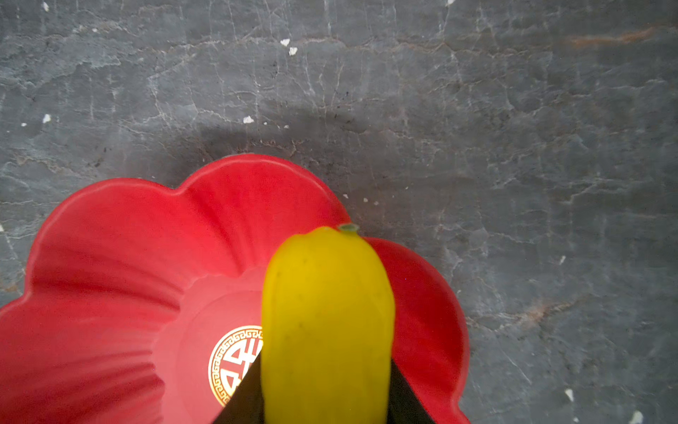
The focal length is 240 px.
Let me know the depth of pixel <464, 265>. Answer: 0.159m.
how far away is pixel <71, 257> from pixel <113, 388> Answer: 0.085m.
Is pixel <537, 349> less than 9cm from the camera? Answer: Nope.
